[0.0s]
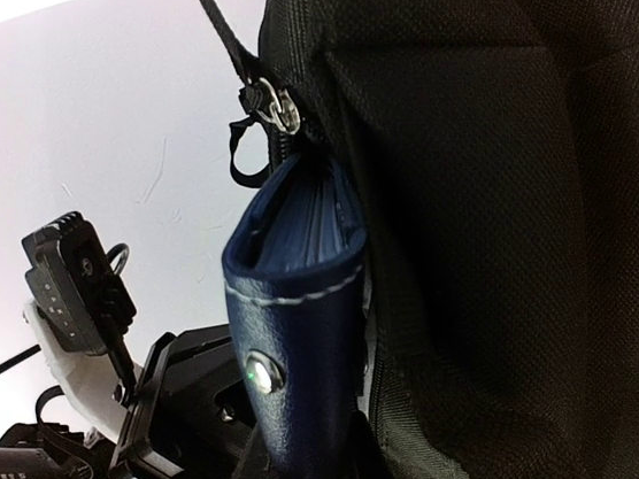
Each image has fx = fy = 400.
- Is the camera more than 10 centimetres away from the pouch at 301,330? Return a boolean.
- false
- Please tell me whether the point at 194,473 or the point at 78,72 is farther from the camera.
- the point at 78,72
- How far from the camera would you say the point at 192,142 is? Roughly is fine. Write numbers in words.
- sixty-five centimetres
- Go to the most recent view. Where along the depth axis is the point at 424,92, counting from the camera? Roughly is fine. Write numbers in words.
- seven centimetres
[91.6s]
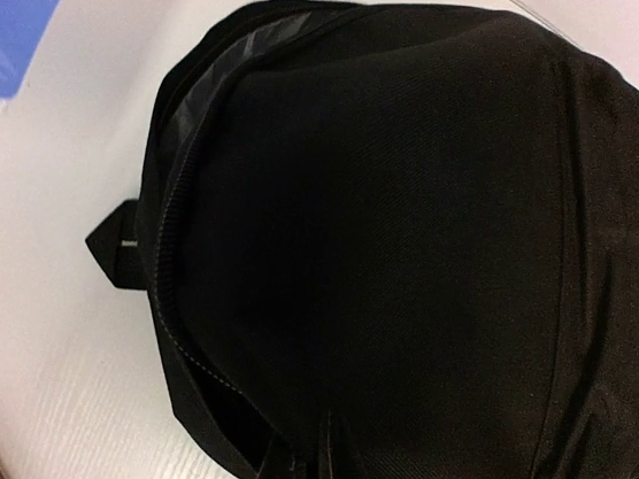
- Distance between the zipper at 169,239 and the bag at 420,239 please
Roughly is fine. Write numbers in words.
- nine centimetres
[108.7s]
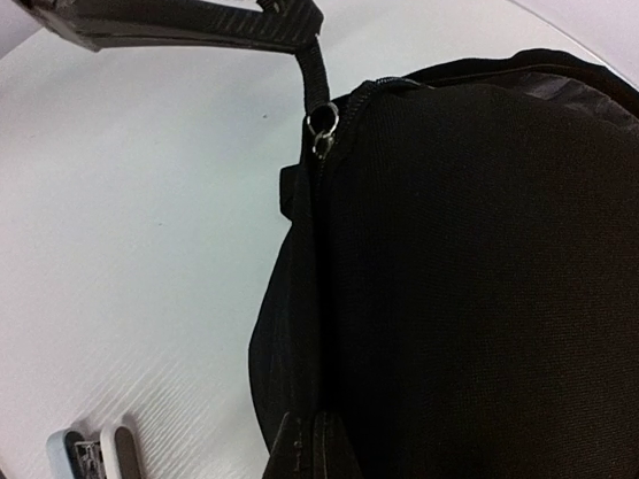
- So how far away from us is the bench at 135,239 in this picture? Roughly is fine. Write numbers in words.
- twenty-five centimetres
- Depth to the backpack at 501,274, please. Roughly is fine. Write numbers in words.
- twelve centimetres
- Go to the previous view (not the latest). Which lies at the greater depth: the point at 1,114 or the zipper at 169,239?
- the point at 1,114
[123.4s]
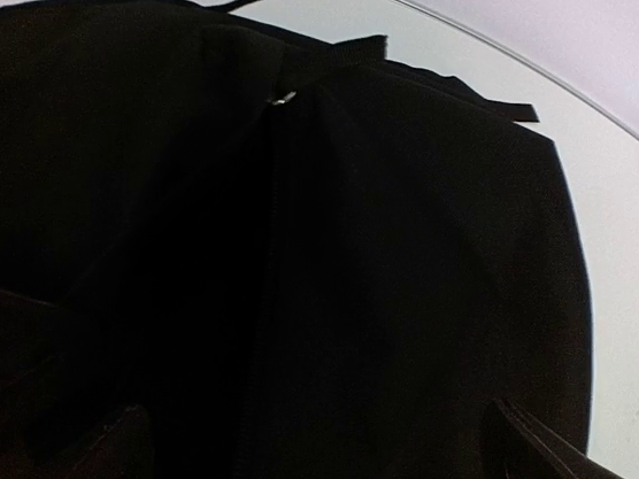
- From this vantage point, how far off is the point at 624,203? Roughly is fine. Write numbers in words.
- forty centimetres
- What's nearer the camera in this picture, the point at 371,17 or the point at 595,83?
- the point at 371,17
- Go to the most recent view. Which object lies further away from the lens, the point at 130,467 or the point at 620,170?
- the point at 620,170
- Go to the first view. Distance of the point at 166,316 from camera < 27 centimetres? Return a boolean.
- false
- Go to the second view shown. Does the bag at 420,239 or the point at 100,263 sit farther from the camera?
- the point at 100,263
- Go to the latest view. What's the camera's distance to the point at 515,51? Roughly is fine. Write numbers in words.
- forty-six centimetres
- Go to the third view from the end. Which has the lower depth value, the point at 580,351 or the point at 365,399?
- the point at 365,399
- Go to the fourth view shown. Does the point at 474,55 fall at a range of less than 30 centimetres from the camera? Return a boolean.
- false
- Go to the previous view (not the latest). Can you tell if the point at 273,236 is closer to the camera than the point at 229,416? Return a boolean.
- false
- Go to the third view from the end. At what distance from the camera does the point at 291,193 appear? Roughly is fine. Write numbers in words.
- fourteen centimetres
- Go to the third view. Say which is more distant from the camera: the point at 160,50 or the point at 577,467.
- the point at 160,50
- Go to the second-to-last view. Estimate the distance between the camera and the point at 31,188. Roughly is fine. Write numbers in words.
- twenty-seven centimetres
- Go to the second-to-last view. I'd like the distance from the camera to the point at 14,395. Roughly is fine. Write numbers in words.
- twenty centimetres
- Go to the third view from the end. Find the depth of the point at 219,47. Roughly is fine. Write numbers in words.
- seventeen centimetres
